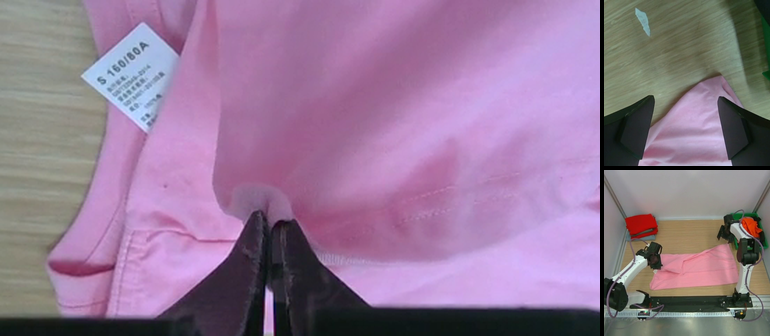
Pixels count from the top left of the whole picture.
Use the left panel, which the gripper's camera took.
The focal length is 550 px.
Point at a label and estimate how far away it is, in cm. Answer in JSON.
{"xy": [133, 75], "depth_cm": 19.7}
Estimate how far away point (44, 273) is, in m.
0.249
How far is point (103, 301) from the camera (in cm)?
25.3
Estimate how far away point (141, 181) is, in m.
0.222
